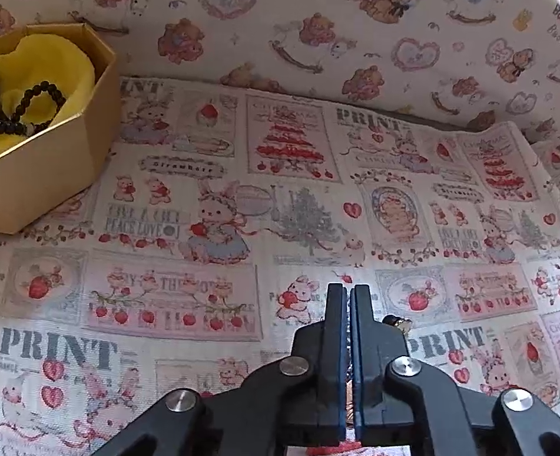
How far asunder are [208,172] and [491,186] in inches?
8.21

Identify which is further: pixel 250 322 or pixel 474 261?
pixel 474 261

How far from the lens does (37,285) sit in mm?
127

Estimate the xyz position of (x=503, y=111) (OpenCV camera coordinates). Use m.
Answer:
(0.202, -0.105, 0.272)

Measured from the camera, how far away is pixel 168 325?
136mm

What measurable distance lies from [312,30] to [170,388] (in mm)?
207

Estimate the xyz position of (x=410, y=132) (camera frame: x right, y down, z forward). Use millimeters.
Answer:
(98, -73, 257)

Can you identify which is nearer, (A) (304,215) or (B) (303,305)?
(B) (303,305)

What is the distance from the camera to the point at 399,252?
18.5 centimetres

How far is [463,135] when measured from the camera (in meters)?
0.271

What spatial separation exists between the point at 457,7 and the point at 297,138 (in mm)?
140

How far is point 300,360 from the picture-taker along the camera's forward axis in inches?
3.25

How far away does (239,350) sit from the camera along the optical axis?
138mm

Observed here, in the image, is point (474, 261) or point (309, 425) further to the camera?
point (474, 261)

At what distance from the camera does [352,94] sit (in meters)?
0.250

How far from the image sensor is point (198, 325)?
0.139 meters

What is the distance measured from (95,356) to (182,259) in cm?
5.7

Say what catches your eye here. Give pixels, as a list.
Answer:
- gold octagonal box (21,166)
